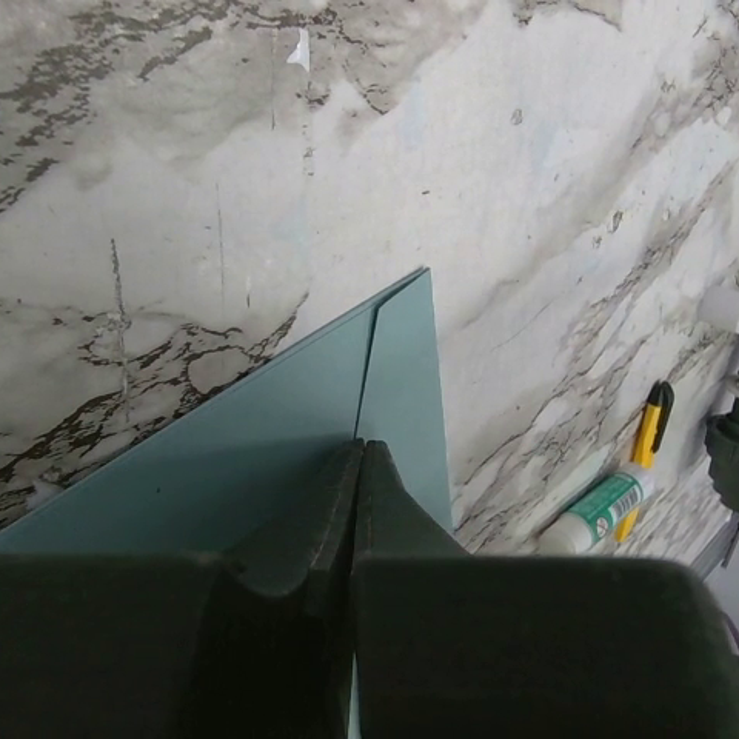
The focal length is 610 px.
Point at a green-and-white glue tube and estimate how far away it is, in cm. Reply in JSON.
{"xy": [593, 516], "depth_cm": 27.3}
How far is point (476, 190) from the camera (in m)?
0.147
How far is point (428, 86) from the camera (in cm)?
12.4
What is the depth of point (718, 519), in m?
0.642
